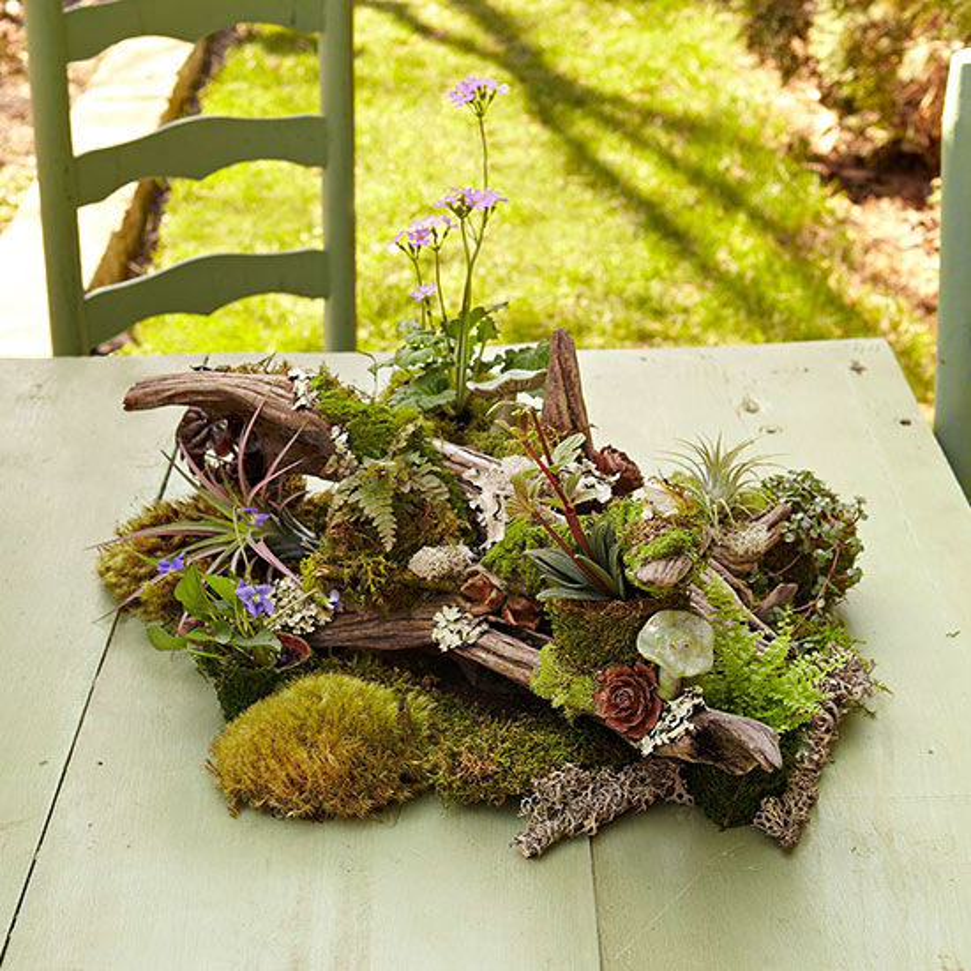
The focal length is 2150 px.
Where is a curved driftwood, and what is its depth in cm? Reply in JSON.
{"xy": [519, 668], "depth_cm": 184.9}
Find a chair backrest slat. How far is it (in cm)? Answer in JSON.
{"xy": [200, 150], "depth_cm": 260.0}
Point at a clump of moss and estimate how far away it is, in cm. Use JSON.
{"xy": [486, 733], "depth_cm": 183.8}
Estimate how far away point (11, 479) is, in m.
2.237
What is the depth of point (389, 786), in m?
1.789
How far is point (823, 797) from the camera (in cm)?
180.0
